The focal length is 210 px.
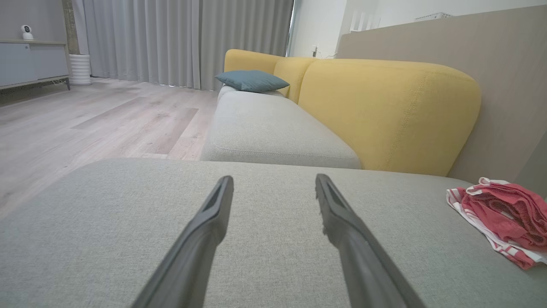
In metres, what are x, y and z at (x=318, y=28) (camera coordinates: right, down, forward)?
(0.475, -1.442, 2.199)

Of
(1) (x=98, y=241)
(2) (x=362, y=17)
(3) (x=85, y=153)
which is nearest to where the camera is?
(1) (x=98, y=241)

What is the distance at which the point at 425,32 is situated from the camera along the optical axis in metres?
0.928

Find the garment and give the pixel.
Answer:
(508, 218)

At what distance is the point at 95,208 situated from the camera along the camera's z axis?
29.2 cm

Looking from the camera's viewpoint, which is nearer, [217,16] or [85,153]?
[85,153]

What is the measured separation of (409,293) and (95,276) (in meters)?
0.279

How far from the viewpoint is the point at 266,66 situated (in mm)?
2688

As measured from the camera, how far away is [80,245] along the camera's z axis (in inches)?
9.20

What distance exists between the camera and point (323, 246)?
28.0 cm

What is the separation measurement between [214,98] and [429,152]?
2803 millimetres

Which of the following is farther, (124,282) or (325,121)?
(325,121)

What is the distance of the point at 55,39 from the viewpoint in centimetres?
226.4

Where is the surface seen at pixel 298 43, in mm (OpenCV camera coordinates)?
(343, -1657, 2858)

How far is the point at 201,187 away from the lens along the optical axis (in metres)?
0.365

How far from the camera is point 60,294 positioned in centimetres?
18.4

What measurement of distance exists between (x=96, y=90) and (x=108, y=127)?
141.7 centimetres

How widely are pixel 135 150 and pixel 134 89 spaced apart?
6.895 feet
